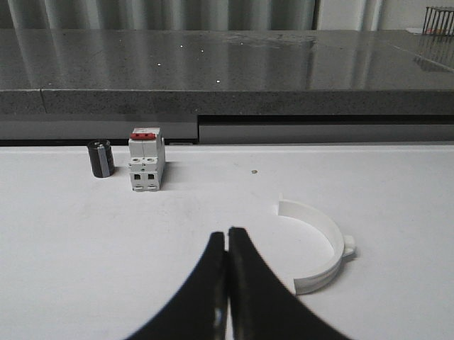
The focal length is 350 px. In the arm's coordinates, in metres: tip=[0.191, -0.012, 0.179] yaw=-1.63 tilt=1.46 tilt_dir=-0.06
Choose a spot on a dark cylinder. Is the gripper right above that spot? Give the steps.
Dark cylinder: at (100, 150)
Going straight down, the gripper lands: below the picture
Error right in the picture: about -0.175 m
Error up in the picture: about 0.340 m
Picture right, in the arm's axes = (cos(yaw), sin(yaw)) = (cos(-1.63), sin(-1.63)) = (-0.059, -0.998)
Picture up, in the arm's axes = (-sin(yaw), cos(yaw)) = (0.998, -0.059)
Move = error right * picture right + error up * picture up = -0.175 * (-0.059, -0.998) + 0.340 * (0.998, -0.059) = (0.350, 0.155) m
Target = tip + move = (0.191, -0.012) + (0.350, 0.155) = (0.541, 0.143) m
Distance to move = sqrt(0.350^2 + 0.155^2) = 0.383 m
Lined up (within 0.02 m)? 0.383 >= 0.02, so no
